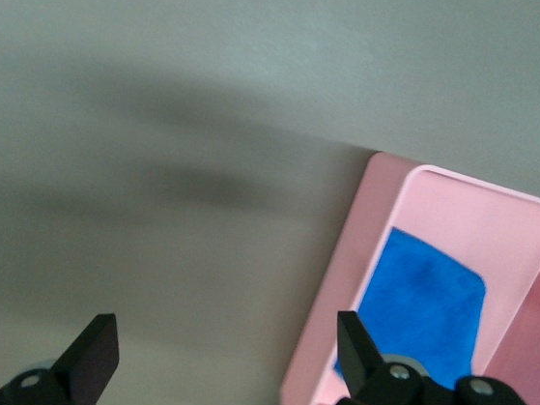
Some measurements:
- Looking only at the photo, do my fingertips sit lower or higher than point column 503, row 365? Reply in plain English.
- The fingertips are higher in the photo.
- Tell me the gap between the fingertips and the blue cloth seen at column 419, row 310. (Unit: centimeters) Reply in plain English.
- Around 28.9 cm, I'd say.
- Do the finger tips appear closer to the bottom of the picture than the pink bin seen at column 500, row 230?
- Yes.
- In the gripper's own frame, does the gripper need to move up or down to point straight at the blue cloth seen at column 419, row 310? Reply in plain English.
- Go down.
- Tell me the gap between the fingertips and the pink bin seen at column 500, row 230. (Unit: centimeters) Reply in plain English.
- Around 35.2 cm, I'd say.
